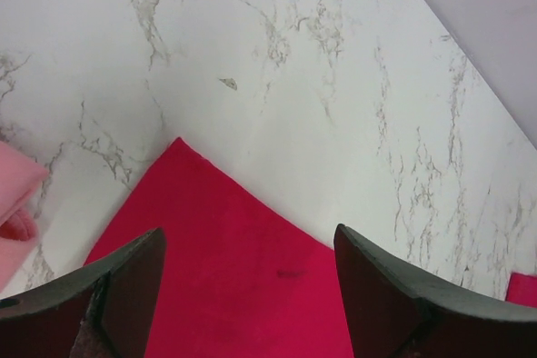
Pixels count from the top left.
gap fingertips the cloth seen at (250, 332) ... 9.7 centimeters.
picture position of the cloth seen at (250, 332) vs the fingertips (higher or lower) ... Lower.
